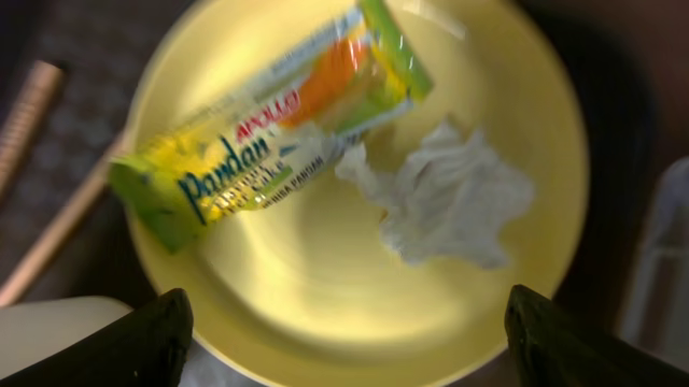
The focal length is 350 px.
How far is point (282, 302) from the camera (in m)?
0.154
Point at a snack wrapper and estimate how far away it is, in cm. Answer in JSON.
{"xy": [226, 165], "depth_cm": 14.4}
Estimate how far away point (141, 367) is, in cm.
7.4
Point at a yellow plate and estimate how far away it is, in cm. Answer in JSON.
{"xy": [319, 315], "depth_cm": 15.3}
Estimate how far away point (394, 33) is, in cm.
15.2
